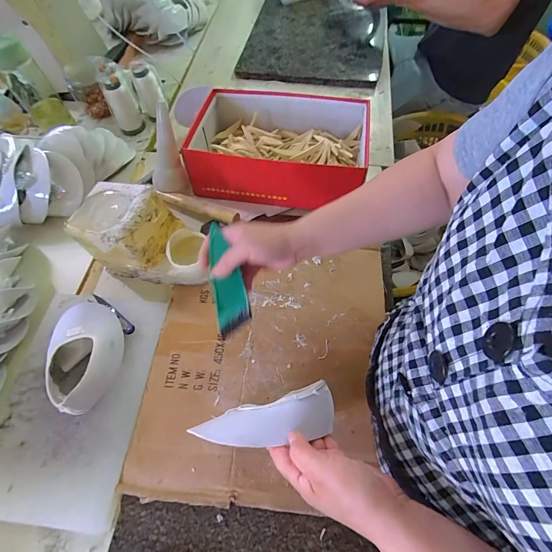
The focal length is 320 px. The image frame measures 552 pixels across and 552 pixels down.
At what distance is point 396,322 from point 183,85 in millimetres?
840

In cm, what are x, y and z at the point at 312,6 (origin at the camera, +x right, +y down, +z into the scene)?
(11.6, -85.5, 102.2)

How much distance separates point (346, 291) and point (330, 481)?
0.293 meters

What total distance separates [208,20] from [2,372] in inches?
46.01

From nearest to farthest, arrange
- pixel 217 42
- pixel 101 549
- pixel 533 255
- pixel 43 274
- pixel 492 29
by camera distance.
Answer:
pixel 533 255 → pixel 101 549 → pixel 43 274 → pixel 492 29 → pixel 217 42

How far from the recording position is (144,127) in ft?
2.673

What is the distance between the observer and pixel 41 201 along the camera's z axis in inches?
24.32

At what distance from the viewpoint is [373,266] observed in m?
0.537

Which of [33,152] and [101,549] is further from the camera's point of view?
[33,152]

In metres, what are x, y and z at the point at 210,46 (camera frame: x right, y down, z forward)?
(-0.198, -0.699, 0.980)

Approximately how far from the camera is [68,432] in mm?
429

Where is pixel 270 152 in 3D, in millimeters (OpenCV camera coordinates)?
(-10, -246, 639)

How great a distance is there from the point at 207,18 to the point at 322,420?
128.5 cm

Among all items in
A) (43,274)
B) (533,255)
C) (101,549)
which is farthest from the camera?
(43,274)

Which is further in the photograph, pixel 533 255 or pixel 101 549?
pixel 101 549

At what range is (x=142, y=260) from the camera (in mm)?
496

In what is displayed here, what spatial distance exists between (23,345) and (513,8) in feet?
4.187

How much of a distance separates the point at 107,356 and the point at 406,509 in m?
0.396

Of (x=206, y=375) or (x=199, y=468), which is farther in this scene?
(x=206, y=375)

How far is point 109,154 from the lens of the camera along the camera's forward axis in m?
0.700

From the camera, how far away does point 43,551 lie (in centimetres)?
39.1

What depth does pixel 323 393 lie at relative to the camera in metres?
0.371

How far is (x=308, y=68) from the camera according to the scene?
86.7cm
